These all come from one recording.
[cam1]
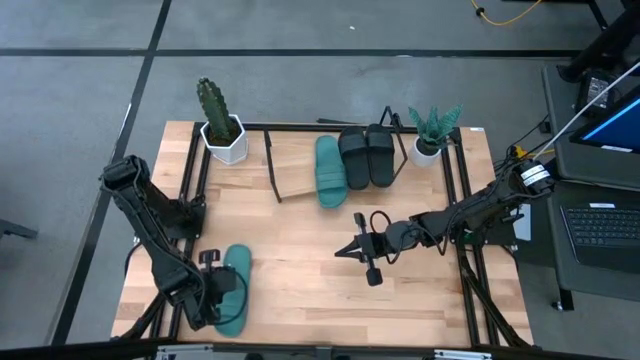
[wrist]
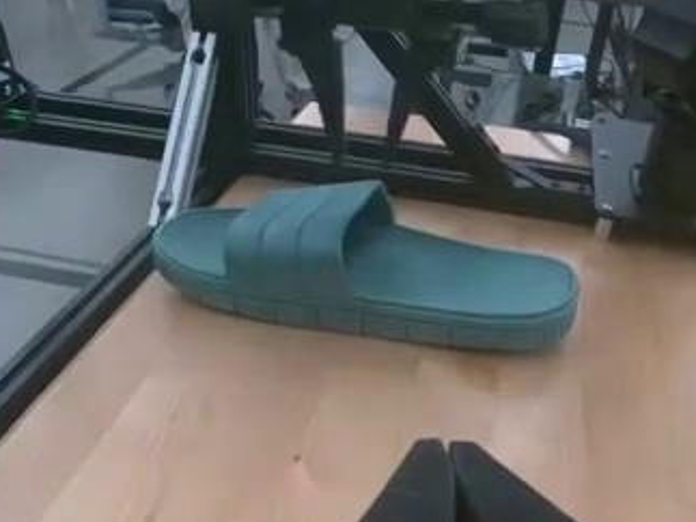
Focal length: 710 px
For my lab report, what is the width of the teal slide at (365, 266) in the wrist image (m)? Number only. 0.10
